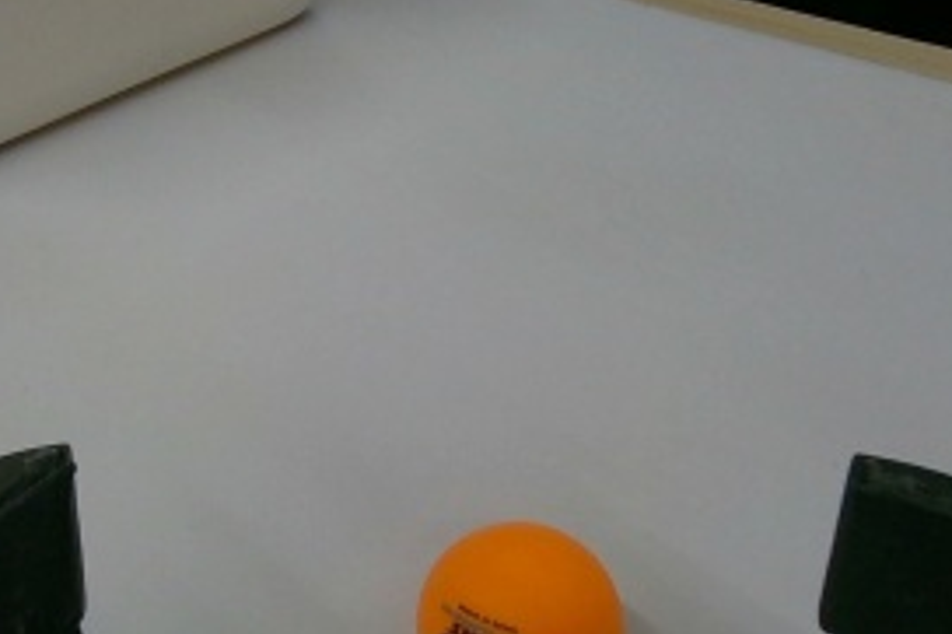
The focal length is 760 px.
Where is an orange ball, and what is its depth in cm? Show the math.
Location: (519, 618)
Edges: (418, 626), (624, 626)
Span in pixels = 624 − 418 = 206 px
True span ≈ 3.8 cm
Depth = focal length × true span / span in pixels = 760 × 3.8 / 206 = 14.0 cm
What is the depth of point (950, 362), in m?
0.213
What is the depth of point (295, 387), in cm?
22.1
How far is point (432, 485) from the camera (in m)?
0.195
